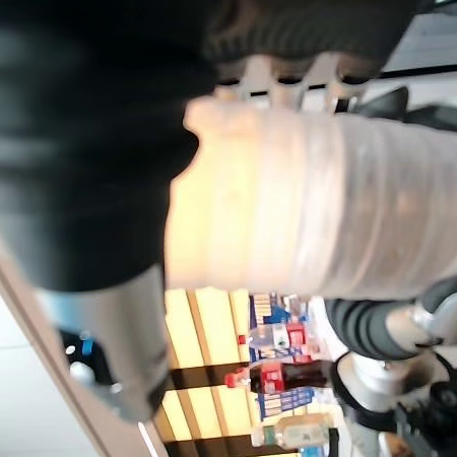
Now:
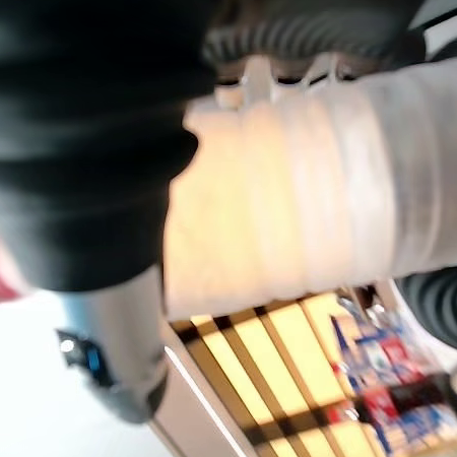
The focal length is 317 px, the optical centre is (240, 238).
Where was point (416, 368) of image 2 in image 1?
[309, 352]
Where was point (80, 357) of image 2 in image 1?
on the gripper
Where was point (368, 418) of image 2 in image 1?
[257, 387]
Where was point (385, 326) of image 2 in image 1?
[294, 312]
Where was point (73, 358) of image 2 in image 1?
on the gripper
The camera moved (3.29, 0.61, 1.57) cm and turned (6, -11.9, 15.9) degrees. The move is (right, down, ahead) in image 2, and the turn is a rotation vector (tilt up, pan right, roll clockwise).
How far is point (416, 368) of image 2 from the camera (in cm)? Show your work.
In image 1: (309, 352)
Lens distortion: small
Without the rotation = (309, 352) rotated by (-6, 11.9, -15.9) degrees = (425, 366)
Shift in x = 425 - 416 = 9 px, too small to triangulate
Estimated depth ≈ 74.4 cm
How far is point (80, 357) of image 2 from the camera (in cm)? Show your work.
In image 1: it moves with the camera, so can't triangulate
Estimated depth ≈ 7.5 cm
